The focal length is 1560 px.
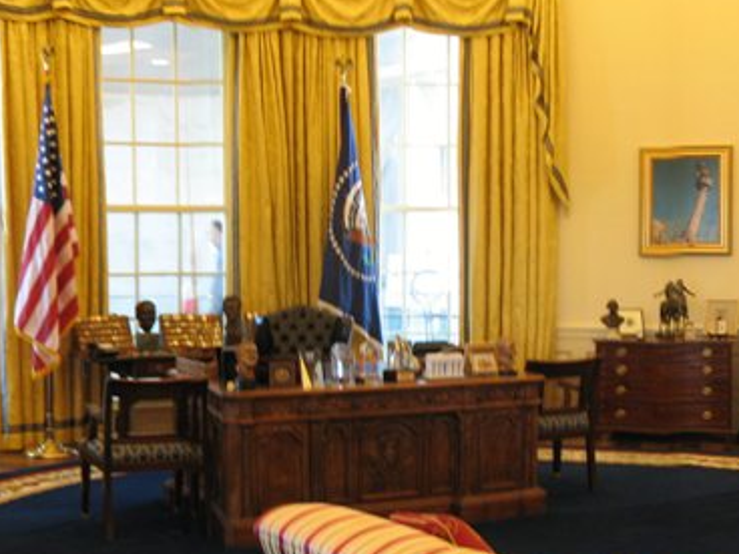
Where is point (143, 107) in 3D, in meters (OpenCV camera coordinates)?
(-1.48, -1.11, 10.24)

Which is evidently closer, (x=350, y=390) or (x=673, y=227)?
(x=350, y=390)

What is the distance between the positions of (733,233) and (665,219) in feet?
1.50

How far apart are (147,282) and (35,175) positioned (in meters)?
1.23

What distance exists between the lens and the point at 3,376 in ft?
31.4

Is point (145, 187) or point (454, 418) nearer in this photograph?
point (454, 418)

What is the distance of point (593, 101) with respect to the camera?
34.9ft

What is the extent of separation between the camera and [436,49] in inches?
425

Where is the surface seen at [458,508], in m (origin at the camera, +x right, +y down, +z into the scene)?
(0.43, 1.11, 7.43)

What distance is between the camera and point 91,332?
9.55m

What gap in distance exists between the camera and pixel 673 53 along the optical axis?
10.5 m

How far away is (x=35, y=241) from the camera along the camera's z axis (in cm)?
919

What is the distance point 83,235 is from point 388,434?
3263mm

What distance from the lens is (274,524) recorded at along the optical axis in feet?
11.3

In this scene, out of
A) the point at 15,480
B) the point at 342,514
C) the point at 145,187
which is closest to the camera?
the point at 342,514

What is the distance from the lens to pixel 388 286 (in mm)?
10964

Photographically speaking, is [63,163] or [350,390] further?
[63,163]

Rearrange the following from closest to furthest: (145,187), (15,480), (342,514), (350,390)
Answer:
(342,514)
(350,390)
(15,480)
(145,187)

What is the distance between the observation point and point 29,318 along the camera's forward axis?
30.2 feet

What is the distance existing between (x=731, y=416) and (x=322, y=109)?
131 inches

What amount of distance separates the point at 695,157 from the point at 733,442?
191 cm

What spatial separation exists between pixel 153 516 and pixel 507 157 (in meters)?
4.03

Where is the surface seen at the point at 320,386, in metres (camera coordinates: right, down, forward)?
(-0.23, 0.51, 7.20)
